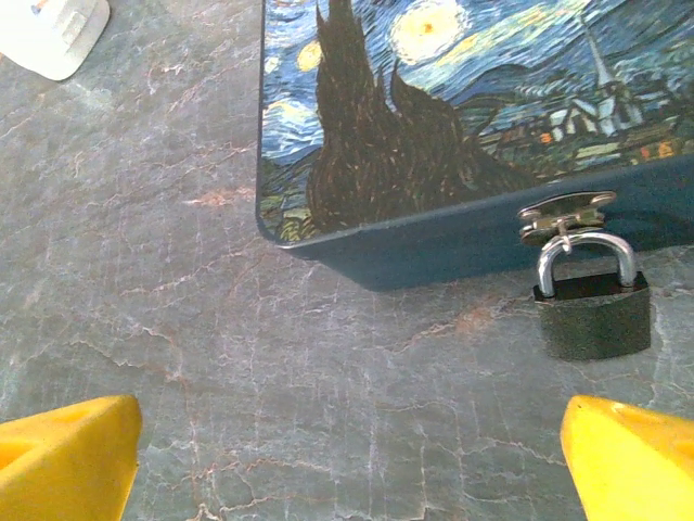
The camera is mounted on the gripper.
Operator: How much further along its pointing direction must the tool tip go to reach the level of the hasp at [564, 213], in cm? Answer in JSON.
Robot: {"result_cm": 3.4}
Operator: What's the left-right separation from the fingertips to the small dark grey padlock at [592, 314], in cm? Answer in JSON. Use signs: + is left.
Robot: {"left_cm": -7.4}
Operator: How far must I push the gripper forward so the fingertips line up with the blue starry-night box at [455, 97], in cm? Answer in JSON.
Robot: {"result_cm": 5.3}
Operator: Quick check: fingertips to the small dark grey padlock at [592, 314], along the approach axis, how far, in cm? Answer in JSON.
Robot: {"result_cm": 4.1}
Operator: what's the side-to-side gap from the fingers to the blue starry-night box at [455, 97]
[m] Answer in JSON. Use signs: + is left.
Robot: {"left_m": -0.028}
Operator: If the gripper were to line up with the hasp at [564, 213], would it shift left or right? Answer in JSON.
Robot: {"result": "right"}
